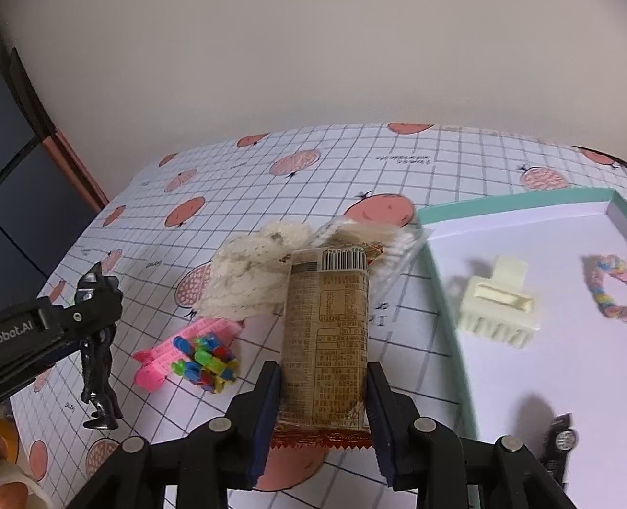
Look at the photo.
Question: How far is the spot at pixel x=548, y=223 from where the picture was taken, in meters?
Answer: 0.204 m.

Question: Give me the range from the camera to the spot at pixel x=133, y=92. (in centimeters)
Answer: 65.3 cm.

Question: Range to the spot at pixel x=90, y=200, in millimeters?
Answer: 1242 mm.

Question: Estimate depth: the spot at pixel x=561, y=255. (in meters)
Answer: 0.179 m.

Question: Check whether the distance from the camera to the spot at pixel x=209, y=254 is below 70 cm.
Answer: Yep.

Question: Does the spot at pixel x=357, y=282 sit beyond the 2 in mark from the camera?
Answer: Yep.

